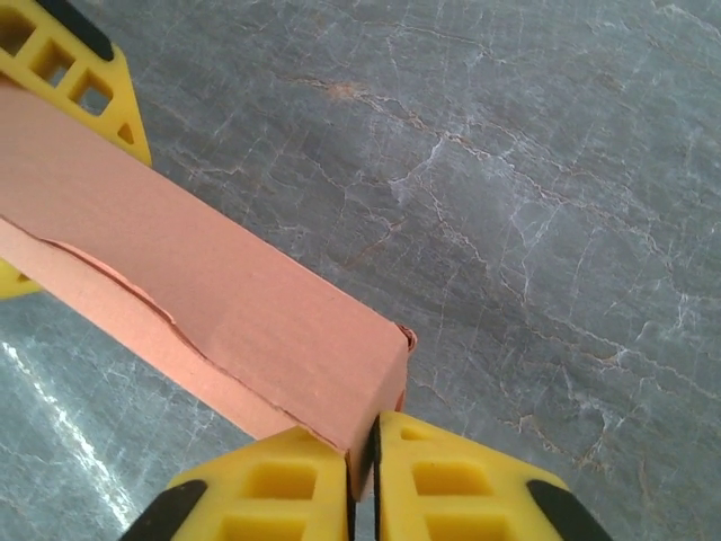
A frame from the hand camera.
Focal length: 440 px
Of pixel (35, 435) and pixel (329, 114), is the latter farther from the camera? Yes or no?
Yes
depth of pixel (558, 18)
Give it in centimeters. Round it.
26 cm
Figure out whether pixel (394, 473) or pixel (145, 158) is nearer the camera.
Pixel (394, 473)
